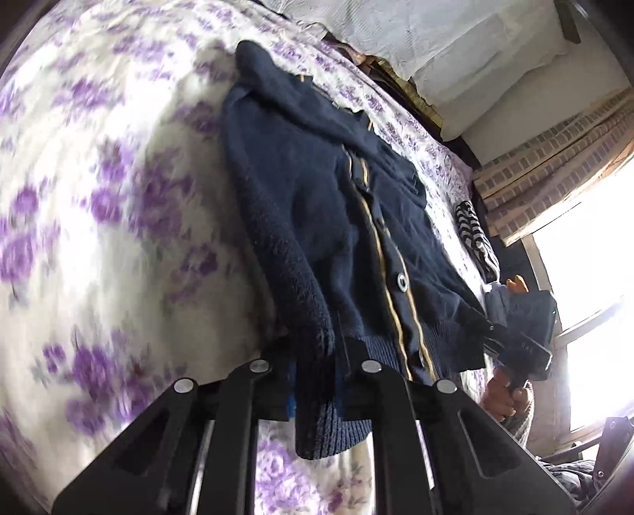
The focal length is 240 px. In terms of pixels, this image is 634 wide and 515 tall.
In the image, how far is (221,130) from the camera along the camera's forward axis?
0.480ft

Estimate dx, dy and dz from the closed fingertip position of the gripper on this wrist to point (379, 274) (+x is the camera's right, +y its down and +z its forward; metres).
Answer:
(0.049, -0.024, 0.048)

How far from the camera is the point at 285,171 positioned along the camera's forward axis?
0.172 metres

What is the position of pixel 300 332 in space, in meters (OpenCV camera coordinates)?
(-0.005, 0.031, 0.100)

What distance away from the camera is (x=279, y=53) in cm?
32.5

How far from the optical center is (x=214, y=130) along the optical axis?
15.5cm

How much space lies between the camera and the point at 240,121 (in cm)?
16.2

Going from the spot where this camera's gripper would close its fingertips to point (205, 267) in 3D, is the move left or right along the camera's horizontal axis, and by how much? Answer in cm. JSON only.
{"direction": "left", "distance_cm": 5.5}

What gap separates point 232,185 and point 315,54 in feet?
1.509

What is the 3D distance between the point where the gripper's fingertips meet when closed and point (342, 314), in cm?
2.8

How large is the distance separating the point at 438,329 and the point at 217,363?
20.1cm

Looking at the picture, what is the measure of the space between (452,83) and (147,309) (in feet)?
3.366

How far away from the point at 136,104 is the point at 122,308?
0.427 ft

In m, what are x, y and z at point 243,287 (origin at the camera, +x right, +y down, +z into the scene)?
(-0.038, 0.015, 0.126)

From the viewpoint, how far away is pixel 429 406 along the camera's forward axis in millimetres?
63

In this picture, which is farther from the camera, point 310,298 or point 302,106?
point 302,106

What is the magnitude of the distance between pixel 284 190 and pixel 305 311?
9.5 centimetres

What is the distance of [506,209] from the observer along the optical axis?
0.676m

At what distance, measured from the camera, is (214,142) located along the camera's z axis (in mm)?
150

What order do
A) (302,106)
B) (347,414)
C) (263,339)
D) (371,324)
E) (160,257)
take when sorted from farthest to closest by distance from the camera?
(302,106) → (371,324) → (263,339) → (160,257) → (347,414)

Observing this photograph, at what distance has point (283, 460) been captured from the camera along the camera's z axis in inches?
3.70

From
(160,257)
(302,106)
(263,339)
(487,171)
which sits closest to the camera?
(160,257)

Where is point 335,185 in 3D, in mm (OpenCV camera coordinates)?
(19, -66, 208)

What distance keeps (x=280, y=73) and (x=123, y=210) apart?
27.3cm

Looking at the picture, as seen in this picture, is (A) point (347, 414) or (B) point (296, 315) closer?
(A) point (347, 414)

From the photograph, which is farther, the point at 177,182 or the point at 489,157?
the point at 489,157

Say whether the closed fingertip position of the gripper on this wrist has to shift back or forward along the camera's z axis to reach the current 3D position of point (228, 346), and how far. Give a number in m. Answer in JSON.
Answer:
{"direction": "back", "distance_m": 0.022}
